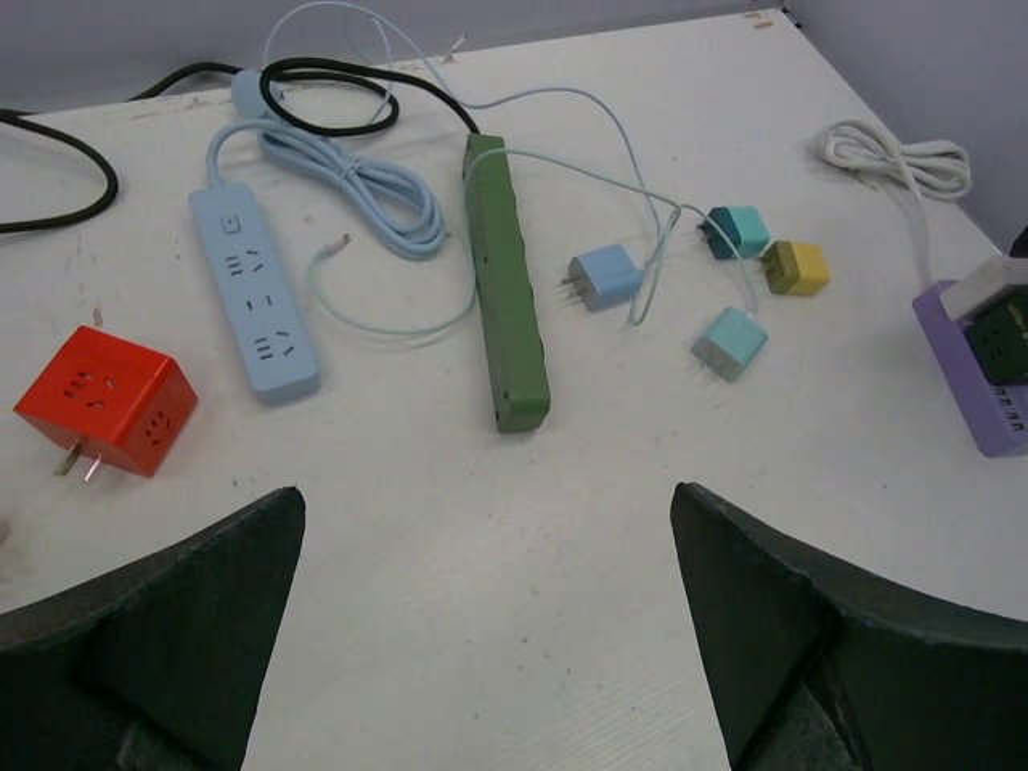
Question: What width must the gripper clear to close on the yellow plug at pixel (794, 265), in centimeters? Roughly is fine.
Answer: 5 centimeters

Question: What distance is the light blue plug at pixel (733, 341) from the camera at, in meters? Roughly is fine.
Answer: 0.48 meters

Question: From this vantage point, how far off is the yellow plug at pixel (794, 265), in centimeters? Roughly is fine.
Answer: 53 centimeters

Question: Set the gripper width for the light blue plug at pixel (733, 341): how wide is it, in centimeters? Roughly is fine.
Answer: 5 centimeters

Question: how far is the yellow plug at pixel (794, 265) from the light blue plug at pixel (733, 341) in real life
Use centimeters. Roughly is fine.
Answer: 11 centimeters

